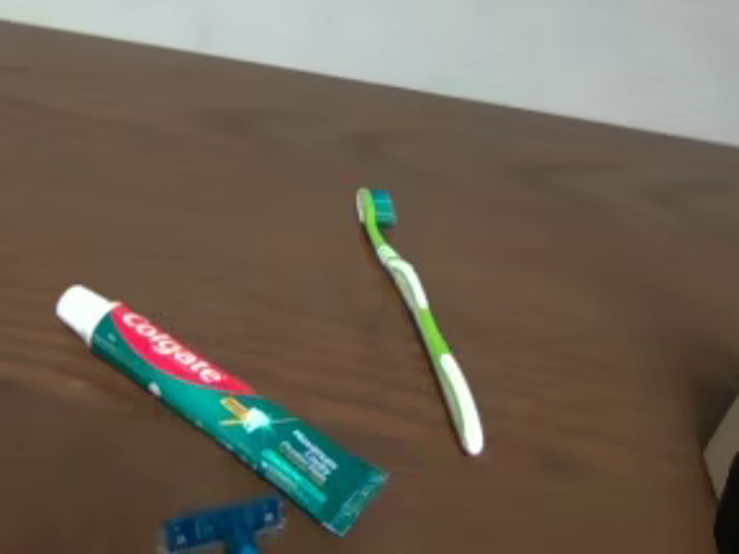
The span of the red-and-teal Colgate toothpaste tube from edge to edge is 23 millimetres.
